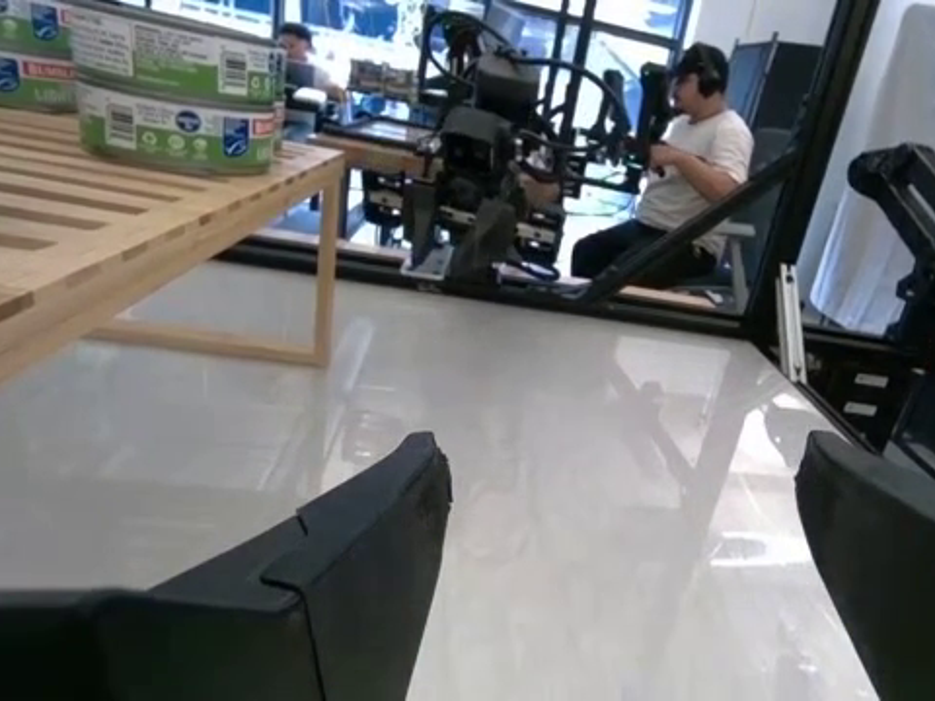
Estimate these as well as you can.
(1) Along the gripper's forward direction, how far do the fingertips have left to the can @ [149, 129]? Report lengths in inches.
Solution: 10.0 in
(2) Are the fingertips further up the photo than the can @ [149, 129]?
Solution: No
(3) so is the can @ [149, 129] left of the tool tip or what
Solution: Yes
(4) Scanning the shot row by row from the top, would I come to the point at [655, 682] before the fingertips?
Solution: No
